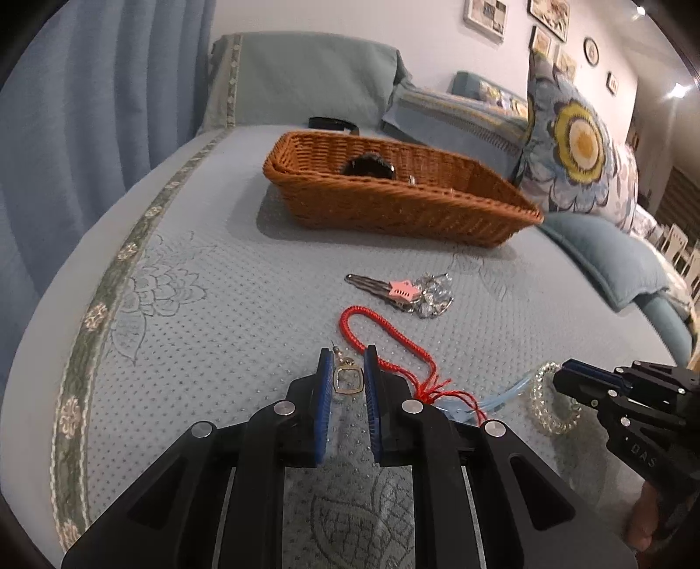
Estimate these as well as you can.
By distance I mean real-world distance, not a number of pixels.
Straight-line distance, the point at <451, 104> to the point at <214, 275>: 84.8 centimeters.
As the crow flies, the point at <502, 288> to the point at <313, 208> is 18.7 centimeters.
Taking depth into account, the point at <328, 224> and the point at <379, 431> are 20.2 centimeters apart.
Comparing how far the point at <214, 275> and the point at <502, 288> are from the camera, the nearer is the point at <214, 275>.
